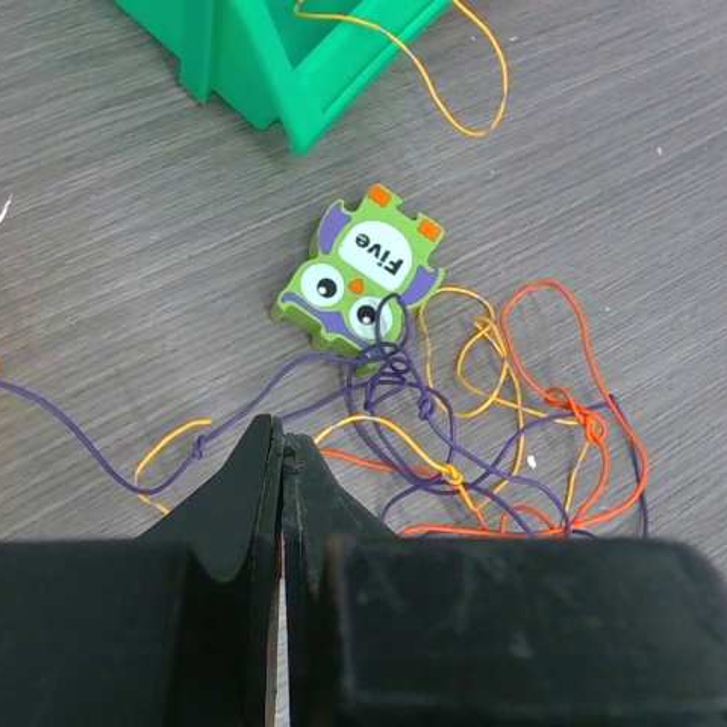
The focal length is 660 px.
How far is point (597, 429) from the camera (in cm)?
28.6
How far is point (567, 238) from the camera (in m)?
0.303
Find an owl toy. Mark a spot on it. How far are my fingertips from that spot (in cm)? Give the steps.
Where the fingertips would meet: pixel (281, 445), depth ≈ 14.9 cm
Owl toy: pixel (373, 246), depth ≈ 26.5 cm
Forward = object depth − fingertip depth = 26.5 − 14.9 = 11.6 cm
Right of the fingertips ≈ 3.5 cm
Down from the fingertips ≈ -6.6 cm
Total distance = √(forward² + right² + down²) = √(11.6² + 3.5² + (-6.6)²) = 13.8 cm
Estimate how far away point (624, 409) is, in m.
0.290
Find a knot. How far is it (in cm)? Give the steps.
Pixel: (561, 400)
Edges: (550, 388), (604, 437)
Size in the image = √((604 − 550)² + (437 − 388)²) = 73 px
True size ≈ 3.2 cm
Depth = focal length × true size ÷ size in the image = 660 × 3.2 ÷ 73 = 28.9 cm
